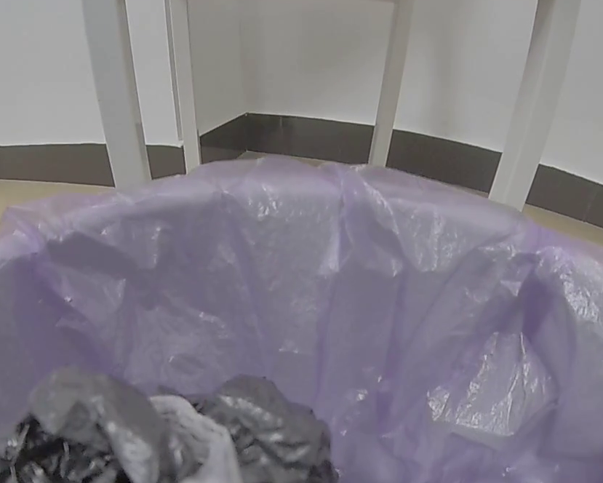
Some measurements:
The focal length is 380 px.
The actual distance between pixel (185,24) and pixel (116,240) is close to five hundred fifty-eight millimetres.
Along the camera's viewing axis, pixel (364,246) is one hundred nine millimetres out.
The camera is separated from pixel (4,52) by six hundred fifty-eight millimetres.
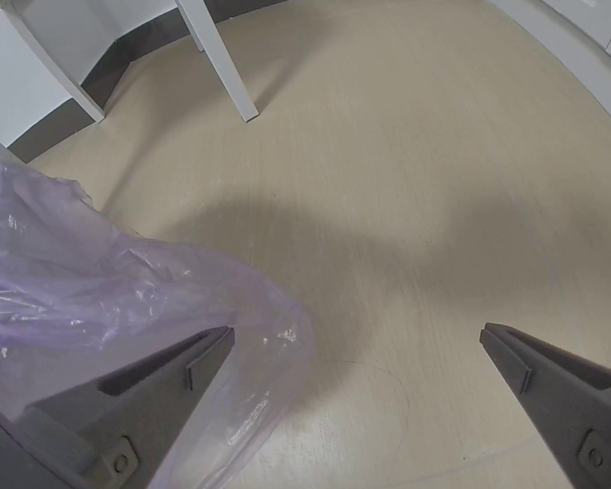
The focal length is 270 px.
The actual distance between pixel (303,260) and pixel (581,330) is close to three hundred seven millimetres.
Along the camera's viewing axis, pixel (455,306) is two hundred thirty-six millimetres out.
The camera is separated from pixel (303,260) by two hundred ninety-eight millimetres.
